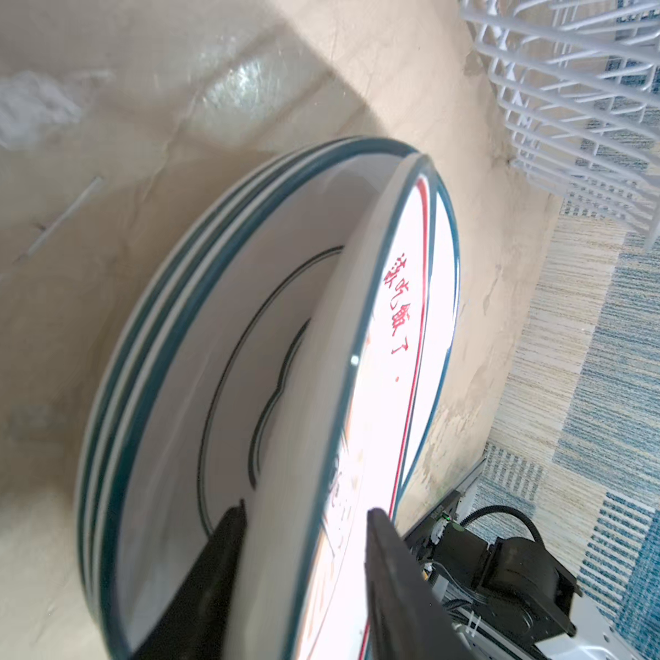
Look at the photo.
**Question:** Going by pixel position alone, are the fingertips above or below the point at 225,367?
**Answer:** below

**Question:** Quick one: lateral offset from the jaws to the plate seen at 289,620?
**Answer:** 0.4 centimetres to the left

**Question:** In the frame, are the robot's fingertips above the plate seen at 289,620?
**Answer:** yes

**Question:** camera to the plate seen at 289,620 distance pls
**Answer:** 6.2 centimetres

